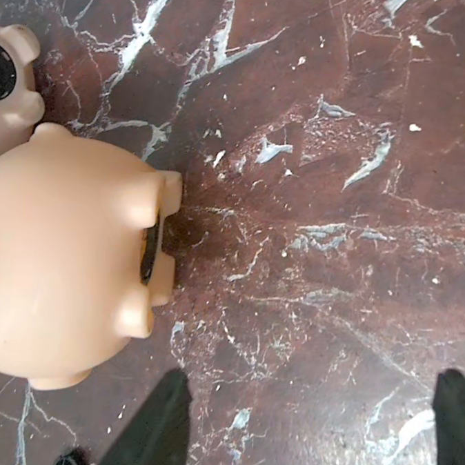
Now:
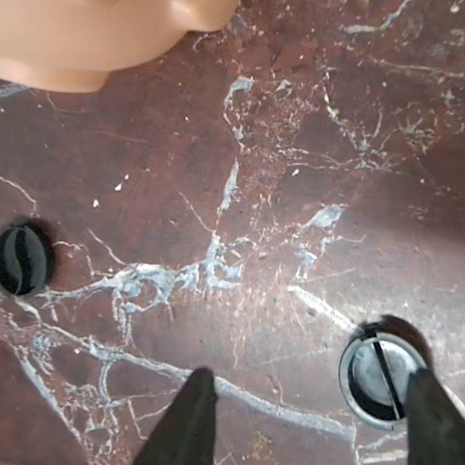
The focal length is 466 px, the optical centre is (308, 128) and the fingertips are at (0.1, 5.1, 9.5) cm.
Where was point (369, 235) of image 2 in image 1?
[268, 430]
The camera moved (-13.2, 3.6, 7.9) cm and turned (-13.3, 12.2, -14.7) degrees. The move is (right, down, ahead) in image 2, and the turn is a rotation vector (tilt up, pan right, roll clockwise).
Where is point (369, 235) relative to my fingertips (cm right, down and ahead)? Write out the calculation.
In image 1: (268, 430)
Lens distortion: small
Without the rotation = (268, 430) rotated by (13.3, -12.2, 14.7) degrees = (116, 277)
Shift in x = 116 − 369 = -253 px
Pixels from centre = 116 − 308 = -192 px
Depth = (focal length × move right − pixels from centre × move ahead) ÷ shift = (466 × (-13.2) − (-192) × 7.9) ÷ (-253) = (-6151.2 − (-1516.8)) ÷ (-253) = -4634.4 ÷ (-253) = 18.3 cm
Right of the camera ≈ 2.4 cm
Down from the camera ≈ 3.9 cm
From the fingertips = (right, down, depth) − fingertips = (2.4, 3.9, 18.3) − (0.1, 5.1, 9.5) = (2.3, -1.2, 8.8) cm
If I closed now, would that point be between the fingertips? no
